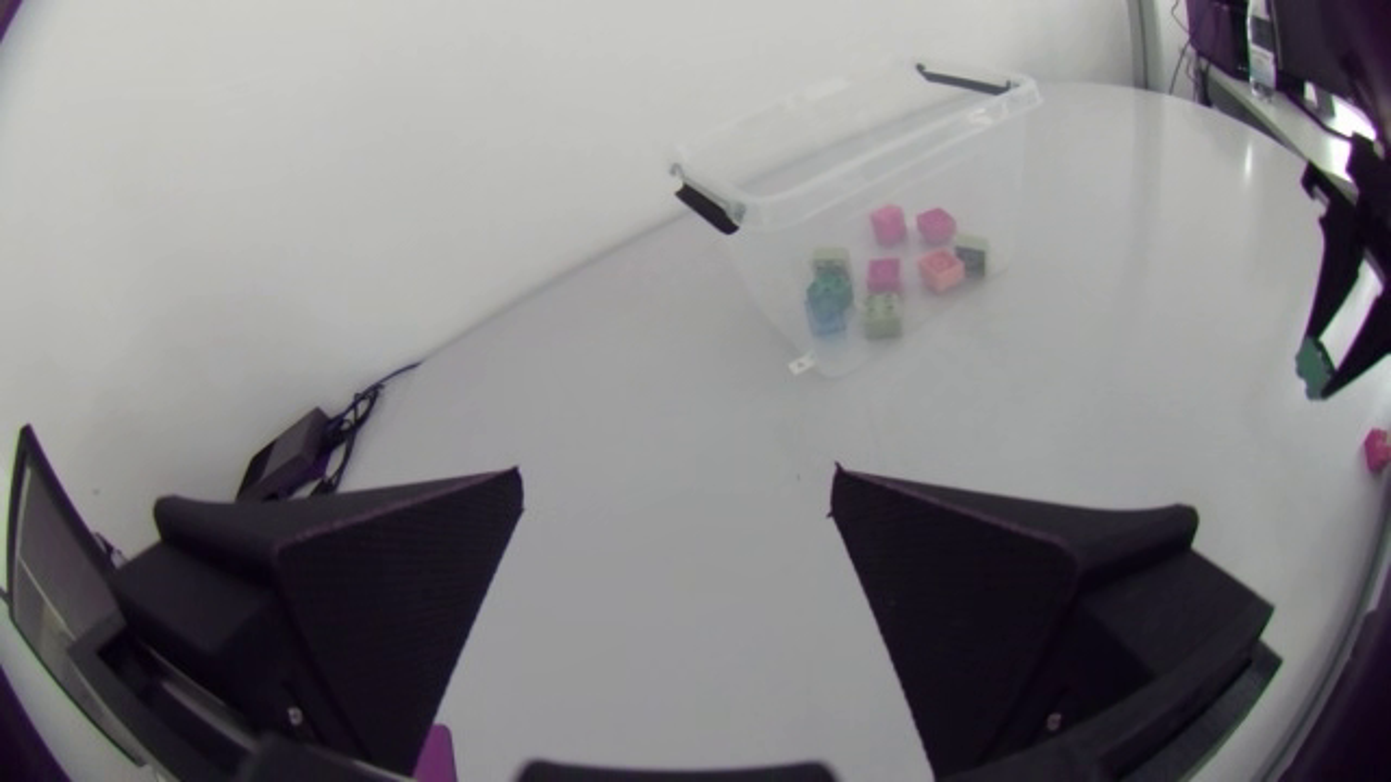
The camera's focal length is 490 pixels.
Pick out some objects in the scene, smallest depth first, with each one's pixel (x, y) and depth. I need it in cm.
- clear plastic bin: [853, 211]; 27.8 cm
- pink cube: [887, 222]; 29.4 cm
- green cube: [829, 259]; 29.8 cm
- pink cube: [937, 226]; 31.4 cm
- green cube: [835, 292]; 32.0 cm
- pink cube: [883, 274]; 32.5 cm
- blue block: [824, 320]; 33.6 cm
- pink cube: [940, 270]; 34.7 cm
- green cube: [972, 253]; 35.0 cm
- green cube: [881, 316]; 35.5 cm
- black power adapter: [296, 457]; 57.1 cm

